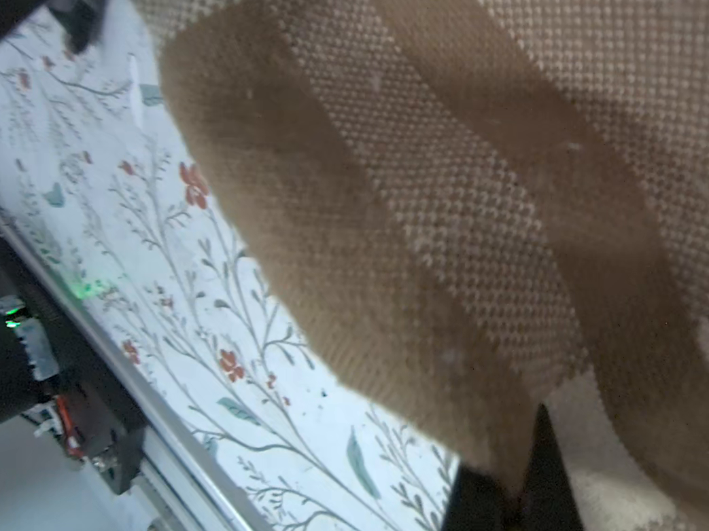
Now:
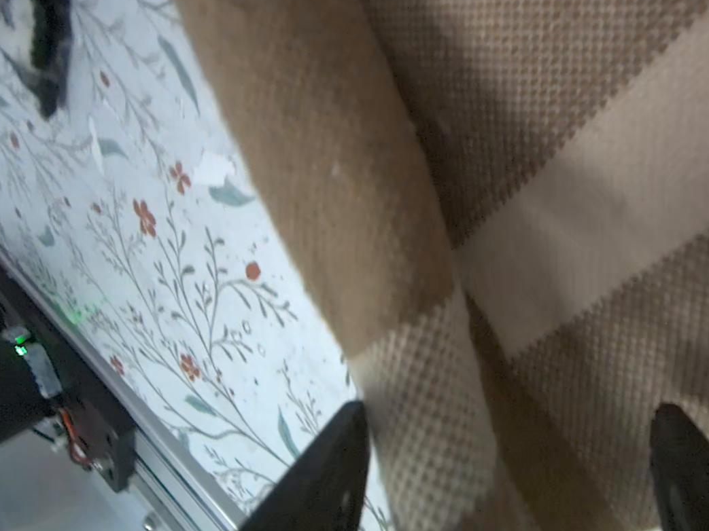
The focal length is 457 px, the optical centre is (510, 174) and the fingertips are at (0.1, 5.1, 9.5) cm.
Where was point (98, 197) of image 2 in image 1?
[130, 154]
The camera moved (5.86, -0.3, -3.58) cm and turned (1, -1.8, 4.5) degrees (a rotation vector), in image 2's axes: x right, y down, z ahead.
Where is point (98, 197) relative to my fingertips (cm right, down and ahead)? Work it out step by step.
Match in image 1: (130, 154)
Lens distortion: small
Corrected for the turn = (130, 154) rotated by (-1, 1.8, -4.5) degrees = (154, 191)
Shift in x = 154 − 98 = 56 px
Pixels from centre = 154 − 510 = -356 px
Depth = (focal length × move right − pixels from centre × move ahead) ÷ shift = (457 × 5.86 − (-356) × (-3.58)) ÷ 56 = (2678.02 − 1274.48) ÷ 56 = 1403.54 ÷ 56 = 25.1 cm
Right of the camera = (x − centre x) × depth ÷ focal length = (98 − 510) × 25.1 ÷ 457 = -22.6 cm
Down from the camera = (y − centre y) × depth ÷ focal length = (197 − 174) × 25.1 ÷ 457 = 1.3 cm
From the fingertips = (right, down, depth) − fingertips = (-22.6, 1.3, 25.1) − (0.1, 5.1, 9.5) = (-22.7, -3.8, 15.6) cm
Would the fingertips close on that exact spot? no
